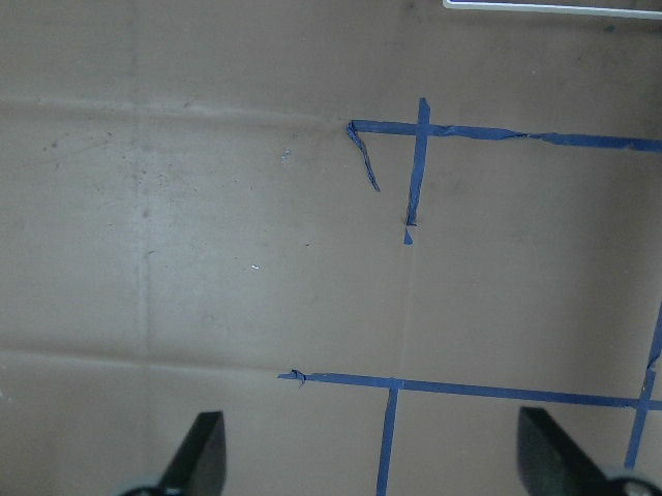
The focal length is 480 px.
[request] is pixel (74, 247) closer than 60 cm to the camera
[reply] yes
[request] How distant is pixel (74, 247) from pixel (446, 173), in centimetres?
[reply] Best guess: 35.3 cm.
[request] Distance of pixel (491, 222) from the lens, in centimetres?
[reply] Approximately 43.4 cm.
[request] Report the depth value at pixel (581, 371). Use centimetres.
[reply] About 46.0 cm from the camera.
